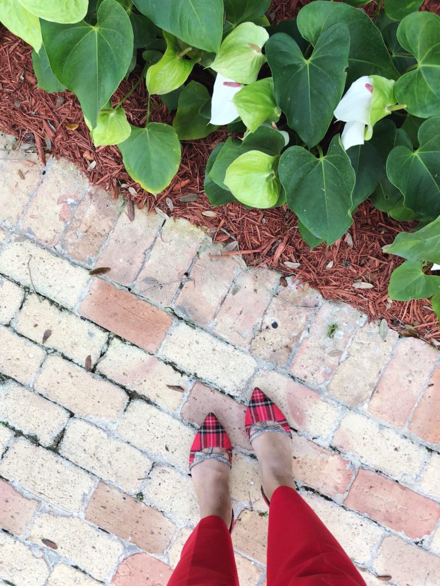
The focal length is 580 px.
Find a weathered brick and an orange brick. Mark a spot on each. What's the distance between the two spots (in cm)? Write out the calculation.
Weathered brick: at (208, 359), depth ≈ 133.4 cm
Orange brick: at (126, 315), depth ≈ 133.5 cm
Gap in the image plane ≈ 21.4 cm
Depth gap = 133.5 − 133.4 = 0.1 cm
Straight-line distance = √(gap in the image plane² + depth gap²) = √(21.4² + 0.1²) = 21.4 cm
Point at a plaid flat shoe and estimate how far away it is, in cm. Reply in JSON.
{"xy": [261, 419], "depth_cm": 130.1}
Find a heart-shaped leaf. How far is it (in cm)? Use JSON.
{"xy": [309, 80], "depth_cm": 95.1}
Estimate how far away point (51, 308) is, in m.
1.337
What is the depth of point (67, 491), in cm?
134.8
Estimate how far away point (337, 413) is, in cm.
132.9
